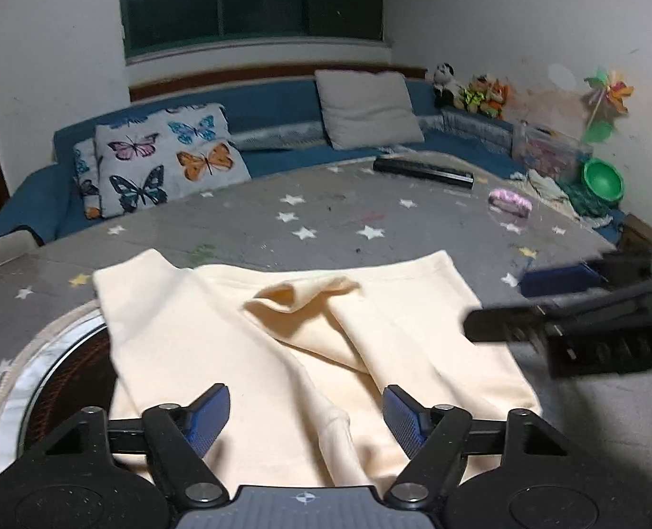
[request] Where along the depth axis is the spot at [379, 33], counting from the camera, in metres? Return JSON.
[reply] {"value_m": 2.642}
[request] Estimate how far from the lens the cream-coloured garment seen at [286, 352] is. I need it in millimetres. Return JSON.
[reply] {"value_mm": 224}
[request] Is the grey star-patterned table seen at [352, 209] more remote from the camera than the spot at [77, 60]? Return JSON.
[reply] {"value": false}
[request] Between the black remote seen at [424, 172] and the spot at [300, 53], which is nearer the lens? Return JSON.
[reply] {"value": "black remote seen at [424, 172]"}
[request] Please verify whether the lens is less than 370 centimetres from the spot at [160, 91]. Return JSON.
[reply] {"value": true}
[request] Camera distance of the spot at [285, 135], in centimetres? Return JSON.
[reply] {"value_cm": 181.4}
